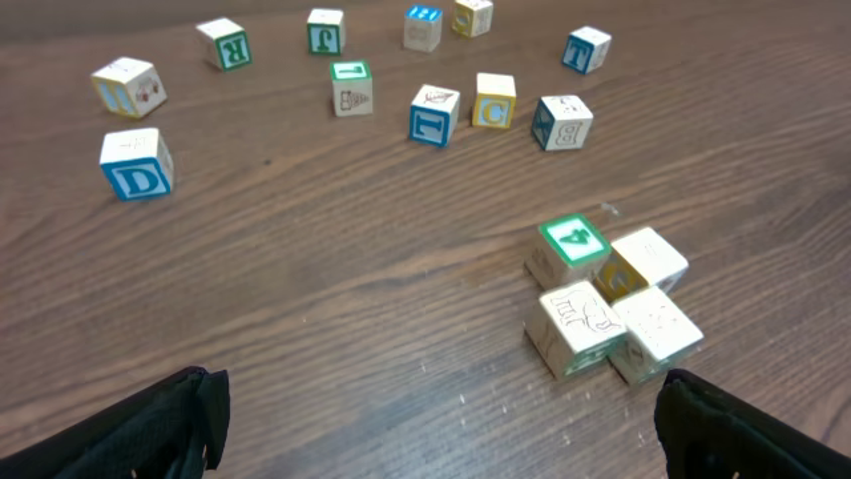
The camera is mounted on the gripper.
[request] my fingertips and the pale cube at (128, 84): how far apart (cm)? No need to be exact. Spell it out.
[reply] Thirty-three centimetres
